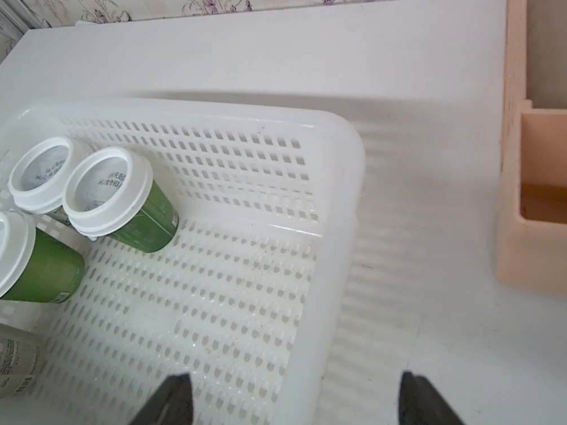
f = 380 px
From the camera, how far is the white perforated basket near (352, 194)? -> I'd estimate 202mm.
What's the left-right separation from the fingertips to the white perforated basket near (352, 194)? -> 33mm right, more or less.
